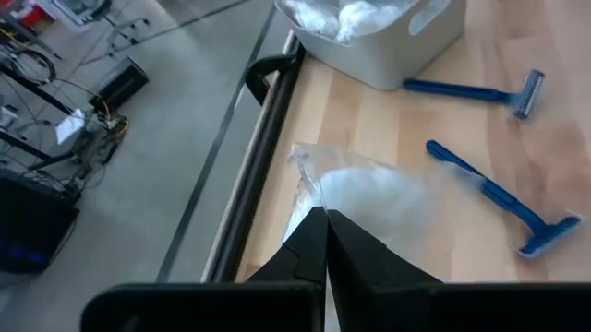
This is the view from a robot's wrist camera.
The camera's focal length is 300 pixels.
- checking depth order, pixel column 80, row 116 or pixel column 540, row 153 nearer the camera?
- Pixel column 540, row 153, it seems.
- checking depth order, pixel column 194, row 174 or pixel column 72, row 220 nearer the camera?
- Pixel column 194, row 174, it seems.
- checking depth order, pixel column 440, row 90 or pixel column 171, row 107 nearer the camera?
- Pixel column 440, row 90, it seems.
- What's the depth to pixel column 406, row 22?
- 0.9 ft.
